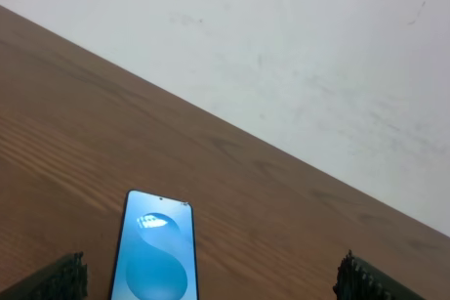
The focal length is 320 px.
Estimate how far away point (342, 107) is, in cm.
57.6
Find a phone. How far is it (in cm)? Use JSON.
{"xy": [154, 290], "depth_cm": 26.3}
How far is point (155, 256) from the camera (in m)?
0.290
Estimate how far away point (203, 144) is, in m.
0.514
